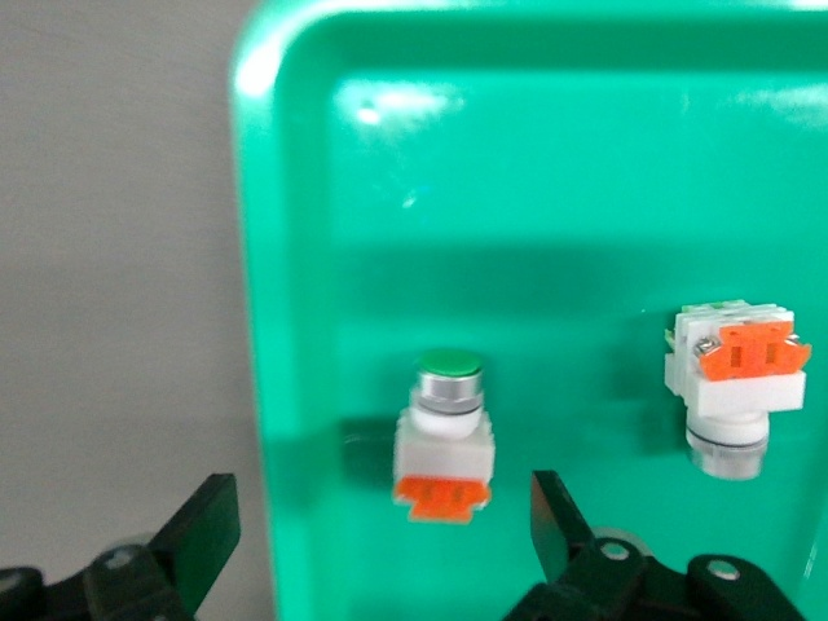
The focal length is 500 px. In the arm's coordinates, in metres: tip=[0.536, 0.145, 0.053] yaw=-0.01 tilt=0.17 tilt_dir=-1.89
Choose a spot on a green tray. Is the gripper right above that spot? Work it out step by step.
Green tray: at (512, 181)
Spot straight below the gripper: (394, 460)
Offset right in the image ≈ 0.045 m
Offset up in the image ≈ 0.102 m
Image right, in the arm's axes = (cos(yaw), sin(yaw)) = (cos(-0.01), sin(-0.01)) = (1.000, -0.010)
Image up, in the arm's axes = (-sin(yaw), cos(yaw)) = (0.010, 1.000)
Move = offset right × image right + offset up × image up = 0.045 × (1.000, -0.010) + 0.102 × (0.010, 1.000) = (0.046, 0.102) m
Target = tip + move = (0.536, 0.145) + (0.046, 0.102) = (0.582, 0.247) m
Distance to move = √(0.046² + 0.102²) = 0.112 m
Lined up (within 0.02 m)? 0.112 ≥ 0.02, so no
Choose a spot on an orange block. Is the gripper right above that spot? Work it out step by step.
Orange block: at (757, 349)
Spot straight below the gripper: (394, 460)
Offset right in the image ≈ 0.128 m
Offset up in the image ≈ 0.044 m
Image right, in the arm's axes = (cos(yaw), sin(yaw)) = (cos(-0.01), sin(-0.01)) = (1.000, -0.010)
Image up, in the arm's axes = (-sin(yaw), cos(yaw)) = (0.010, 1.000)
Move = offset right × image right + offset up × image up = 0.128 × (1.000, -0.010) + 0.044 × (0.010, 1.000) = (0.128, 0.043) m
Target = tip + move = (0.536, 0.145) + (0.128, 0.043) = (0.664, 0.188) m
Distance to move = √(0.128² + 0.043²) = 0.135 m
Lined up (within 0.02 m)? 0.135 ≥ 0.02, so no
